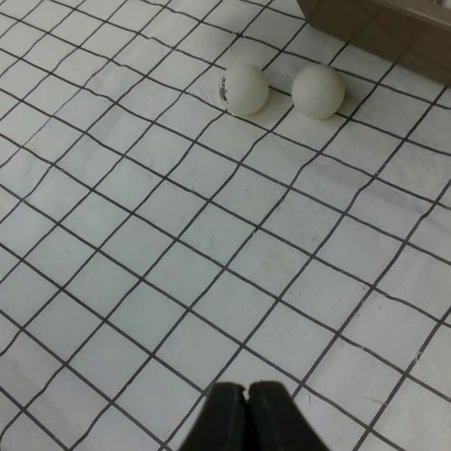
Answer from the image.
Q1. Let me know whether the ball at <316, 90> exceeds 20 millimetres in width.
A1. yes

